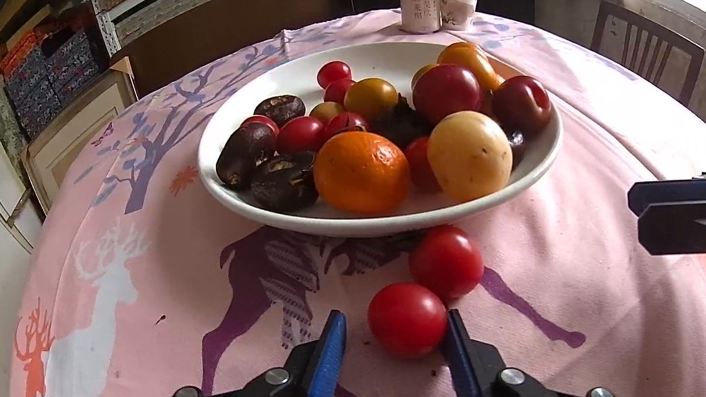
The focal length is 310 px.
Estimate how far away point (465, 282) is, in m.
0.123
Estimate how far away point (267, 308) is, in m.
0.137
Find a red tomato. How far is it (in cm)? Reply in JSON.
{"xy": [407, 319], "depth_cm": 10.8}
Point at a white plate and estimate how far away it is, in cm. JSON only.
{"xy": [393, 62], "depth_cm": 27.6}
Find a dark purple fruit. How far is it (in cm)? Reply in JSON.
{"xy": [252, 143], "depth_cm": 15.1}
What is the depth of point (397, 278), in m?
0.144
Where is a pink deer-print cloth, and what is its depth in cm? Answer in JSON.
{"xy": [152, 290], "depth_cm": 14.6}
